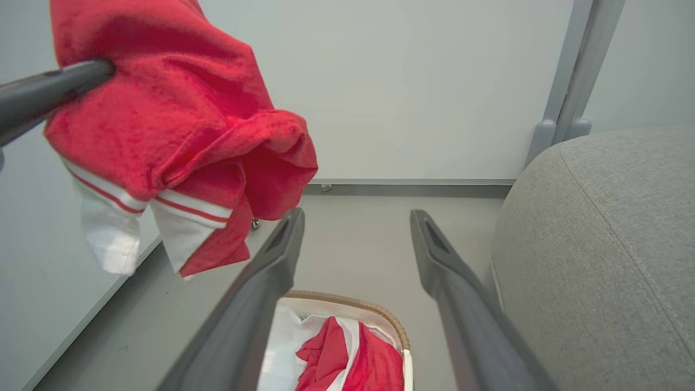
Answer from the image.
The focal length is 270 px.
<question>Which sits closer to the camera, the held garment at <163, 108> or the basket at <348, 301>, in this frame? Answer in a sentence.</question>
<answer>Of the held garment at <163, 108> and the basket at <348, 301>, the one in front from the camera's view is the held garment.</answer>
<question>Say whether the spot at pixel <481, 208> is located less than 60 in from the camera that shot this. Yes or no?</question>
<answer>yes</answer>
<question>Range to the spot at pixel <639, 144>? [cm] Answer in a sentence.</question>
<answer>From the lens, the spot at pixel <639, 144> is about 27.6 cm away.</answer>
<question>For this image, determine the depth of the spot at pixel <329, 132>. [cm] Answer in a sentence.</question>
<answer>From where the picture was taken, the spot at pixel <329, 132> is about 68.6 cm away.</answer>
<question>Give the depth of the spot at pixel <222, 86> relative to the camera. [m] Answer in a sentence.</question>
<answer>The spot at pixel <222, 86> has a depth from the camera of 0.155 m.</answer>
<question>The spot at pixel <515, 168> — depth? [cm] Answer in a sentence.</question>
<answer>The camera is separated from the spot at pixel <515, 168> by 64.4 cm.</answer>
